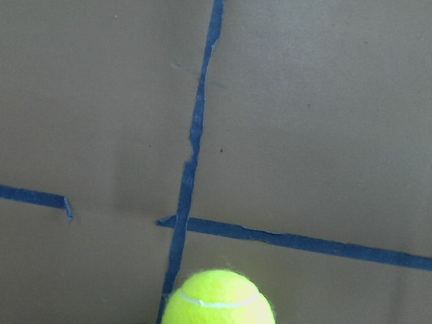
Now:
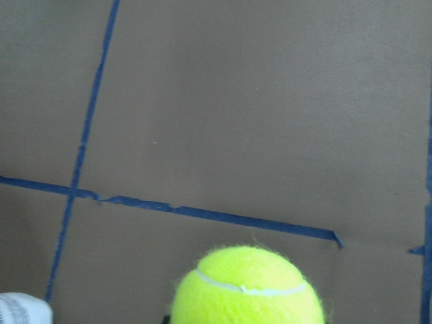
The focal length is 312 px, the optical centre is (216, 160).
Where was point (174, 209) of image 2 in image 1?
out of view
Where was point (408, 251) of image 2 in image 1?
[155, 222]
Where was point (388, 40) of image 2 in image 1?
out of view
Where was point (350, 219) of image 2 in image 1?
[88, 180]
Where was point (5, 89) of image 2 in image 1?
out of view
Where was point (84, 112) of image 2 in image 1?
out of view
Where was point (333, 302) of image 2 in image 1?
[53, 290]
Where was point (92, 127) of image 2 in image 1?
out of view
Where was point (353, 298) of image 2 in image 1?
[79, 284]
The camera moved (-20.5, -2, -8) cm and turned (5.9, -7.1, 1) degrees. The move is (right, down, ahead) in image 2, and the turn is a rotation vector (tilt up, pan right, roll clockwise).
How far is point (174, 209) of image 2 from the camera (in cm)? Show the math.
Match in image 1: out of view, so can't triangulate
Estimated depth: about 35.8 cm
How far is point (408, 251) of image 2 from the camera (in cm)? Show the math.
Match in image 1: (155, 222)
Lens distortion: small
Without the rotation = (155, 222) rotated by (-5.9, 7.1, -1) degrees = (195, 256)
Disparity in x = 195 - 408 = -213 px
Pixels from centre = 195 - 216 = -21 px
Depth = (focal length * move right - pixels from centre * move ahead) / disparity = (312 * (-20.5) - (-21) * (-8)) / (-213) = (-6396 - 168) / (-213) = -6564 / (-213) = 30.8 cm
